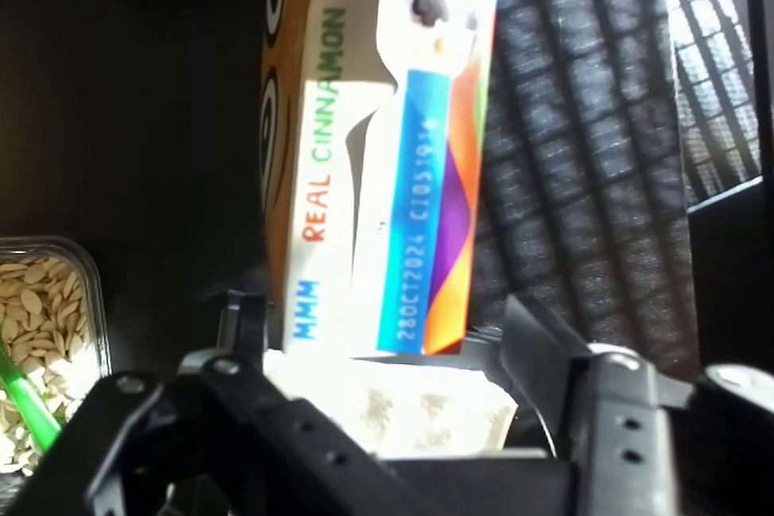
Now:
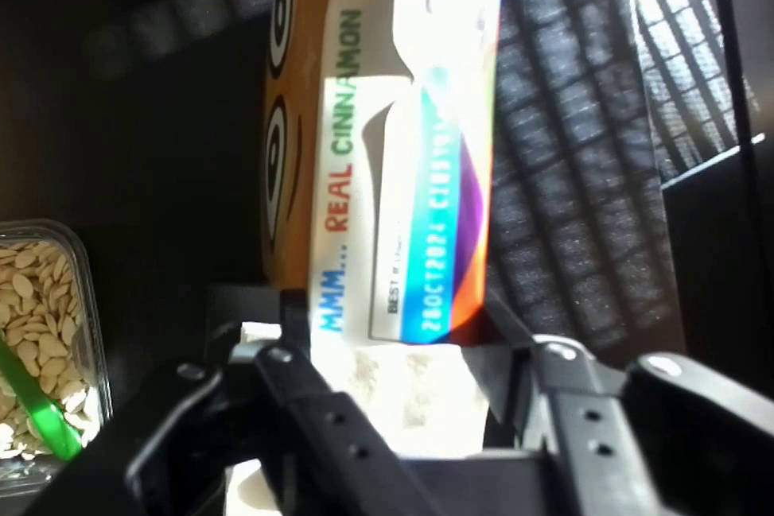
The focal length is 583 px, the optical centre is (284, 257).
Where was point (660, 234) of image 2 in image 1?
[684, 274]
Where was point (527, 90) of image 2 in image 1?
[557, 122]
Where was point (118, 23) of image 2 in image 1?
[141, 32]
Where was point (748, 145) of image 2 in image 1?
[772, 175]
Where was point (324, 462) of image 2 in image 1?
on the gripper
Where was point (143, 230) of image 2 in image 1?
[156, 245]
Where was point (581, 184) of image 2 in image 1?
[607, 221]
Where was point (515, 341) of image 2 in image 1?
on the gripper
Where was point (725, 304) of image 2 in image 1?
[736, 336]
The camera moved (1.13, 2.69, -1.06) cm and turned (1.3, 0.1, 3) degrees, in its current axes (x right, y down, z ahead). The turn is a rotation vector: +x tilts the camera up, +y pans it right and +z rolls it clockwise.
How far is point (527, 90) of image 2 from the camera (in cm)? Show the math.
Match in image 1: (557, 122)
Lens distortion: small
Corrected for the turn = (557, 122) rotated by (-1.3, -0.1, -3) degrees = (547, 122)
Shift in y = 122 − 90 = 32 px
Pixels from centre = 122 − 257 = -135 px
Depth = (focal length × move down − pixels from centre × move ahead) / shift = (583 × 2.69 − (-135) × (-1.06)) / 32 = (1568.27 − 143.1) / 32 = 1425.17 / 32 = 44.5 cm
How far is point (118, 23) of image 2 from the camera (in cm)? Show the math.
Match in image 1: (141, 32)
Lens distortion: small
Corrected for the turn = (141, 32) rotated by (-1.3, -0.1, -3) degrees = (130, 55)
Shift in y = 55 − 23 = 32 px
Pixels from centre = 55 − 257 = -202 px
Depth = (focal length × move down − pixels from centre × move ahead) / shift = (583 × 2.69 − (-202) × (-1.06)) / 32 = (1568.27 − 214.12) / 32 = 1354.15 / 32 = 42.3 cm
